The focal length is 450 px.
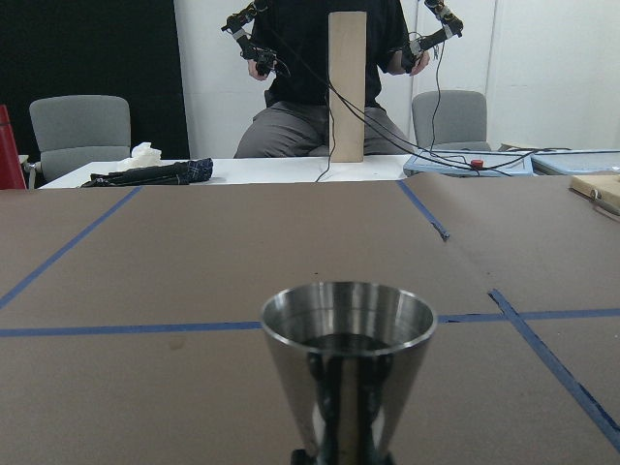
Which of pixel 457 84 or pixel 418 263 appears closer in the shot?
pixel 418 263

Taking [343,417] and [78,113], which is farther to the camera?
[78,113]

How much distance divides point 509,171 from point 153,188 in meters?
0.785

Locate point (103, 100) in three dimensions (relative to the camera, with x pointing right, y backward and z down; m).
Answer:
(-1.006, -2.183, -0.654)

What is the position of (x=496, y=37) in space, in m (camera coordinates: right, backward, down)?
(1.003, -2.426, -1.068)

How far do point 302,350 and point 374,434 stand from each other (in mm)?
39

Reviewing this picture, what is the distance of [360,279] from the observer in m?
0.397

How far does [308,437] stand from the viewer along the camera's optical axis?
0.489 feet

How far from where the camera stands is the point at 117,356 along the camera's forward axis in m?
0.302

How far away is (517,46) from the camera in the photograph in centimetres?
245.4

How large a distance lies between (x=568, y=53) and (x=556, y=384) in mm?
2782

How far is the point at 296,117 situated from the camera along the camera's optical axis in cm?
155.6

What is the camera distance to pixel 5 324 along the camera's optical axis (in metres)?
0.341

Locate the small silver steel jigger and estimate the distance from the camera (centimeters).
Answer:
[348,360], 12.9 centimeters

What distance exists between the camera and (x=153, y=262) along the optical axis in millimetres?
441

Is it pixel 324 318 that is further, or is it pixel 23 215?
pixel 23 215

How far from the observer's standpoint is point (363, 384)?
0.434 ft

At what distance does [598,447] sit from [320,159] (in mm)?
1185
